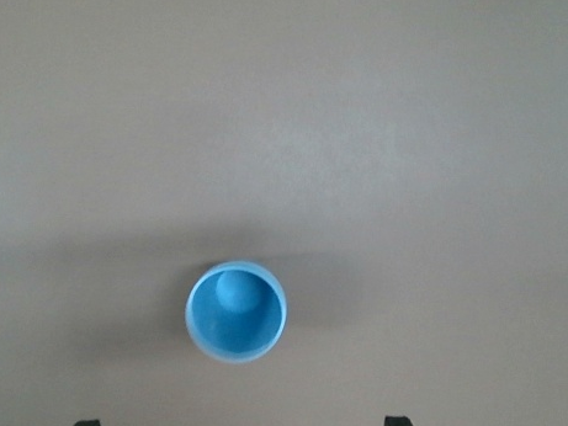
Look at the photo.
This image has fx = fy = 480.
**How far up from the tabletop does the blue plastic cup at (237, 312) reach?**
87 mm

